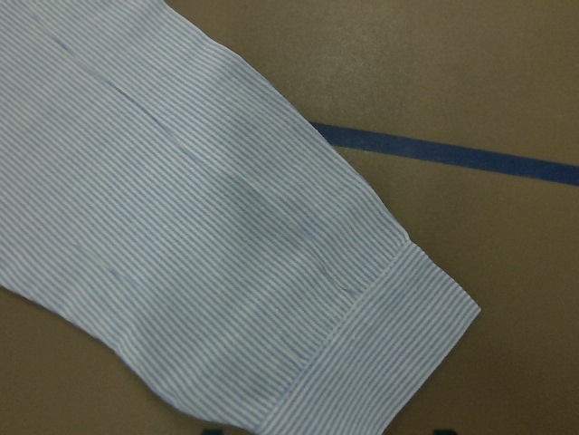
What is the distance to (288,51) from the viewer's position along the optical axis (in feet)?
0.696

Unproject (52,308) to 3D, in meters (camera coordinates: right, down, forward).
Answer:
(-0.106, 0.041, 0.187)

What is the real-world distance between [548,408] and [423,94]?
152 mm

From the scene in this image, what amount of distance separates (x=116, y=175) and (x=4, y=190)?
5.3 cm

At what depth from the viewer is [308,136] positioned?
0.667ft

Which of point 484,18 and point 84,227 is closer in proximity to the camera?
point 84,227

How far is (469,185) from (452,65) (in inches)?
2.45

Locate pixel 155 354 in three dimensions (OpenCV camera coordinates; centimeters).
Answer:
(-5.9, 6.0, 18.2)

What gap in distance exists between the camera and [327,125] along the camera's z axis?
20.5 centimetres

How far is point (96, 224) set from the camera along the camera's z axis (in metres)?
0.194

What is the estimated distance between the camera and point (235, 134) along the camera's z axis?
0.201m

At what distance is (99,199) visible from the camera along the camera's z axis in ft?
0.645

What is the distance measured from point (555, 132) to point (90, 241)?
227mm

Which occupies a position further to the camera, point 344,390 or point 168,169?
point 168,169

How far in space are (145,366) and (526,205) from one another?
18.8cm

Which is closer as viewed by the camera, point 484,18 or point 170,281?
point 170,281

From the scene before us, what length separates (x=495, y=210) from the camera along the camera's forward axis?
0.196 meters

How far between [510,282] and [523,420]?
58 mm

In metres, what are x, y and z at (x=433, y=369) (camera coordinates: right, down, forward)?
(0.062, 0.066, 0.182)

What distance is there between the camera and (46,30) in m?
0.214

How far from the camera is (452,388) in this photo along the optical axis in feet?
0.593
